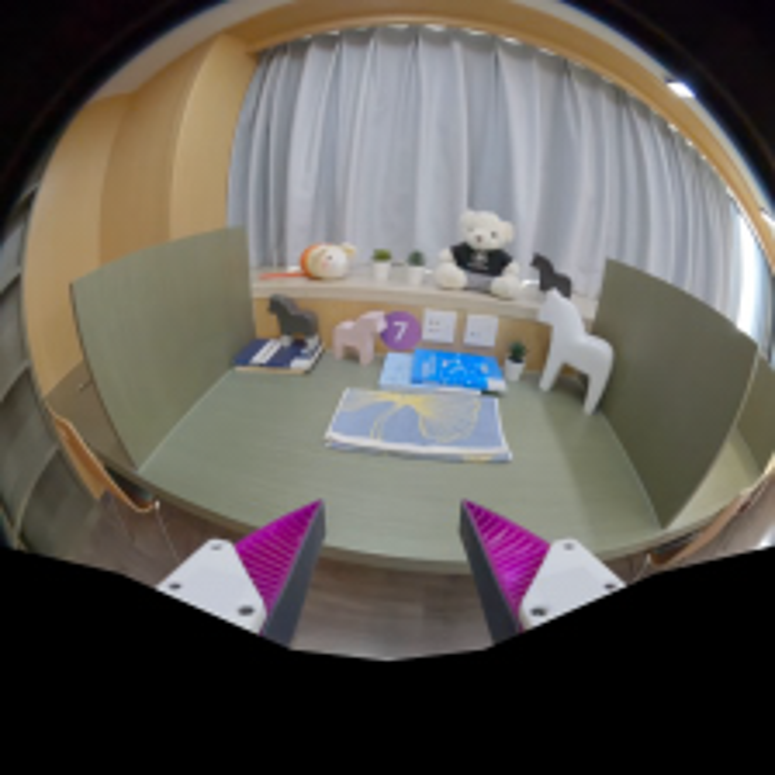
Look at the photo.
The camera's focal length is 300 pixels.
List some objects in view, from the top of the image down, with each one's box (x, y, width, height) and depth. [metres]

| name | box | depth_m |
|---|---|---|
| white teddy bear | [436, 211, 83, 90] | 0.777 |
| orange white plush toy | [259, 242, 97, 38] | 0.811 |
| small potted plant | [374, 249, 17, 31] | 0.869 |
| small potted plant | [408, 253, 18, 34] | 0.828 |
| black horse figurine | [533, 253, 38, 45] | 0.759 |
| white horse figurine | [536, 291, 76, 124] | 0.640 |
| black horse figurine | [270, 294, 48, 52] | 0.796 |
| white wall socket | [422, 308, 35, 35] | 0.814 |
| purple round sign | [381, 311, 41, 38] | 0.838 |
| pink horse figurine | [332, 311, 56, 52] | 0.783 |
| white wall socket | [464, 315, 34, 31] | 0.801 |
| dark blue book | [232, 339, 90, 35] | 0.803 |
| small potted plant | [505, 343, 24, 38] | 0.771 |
| blue book | [412, 349, 93, 42] | 0.770 |
| blue yellow placemat | [325, 388, 187, 72] | 0.615 |

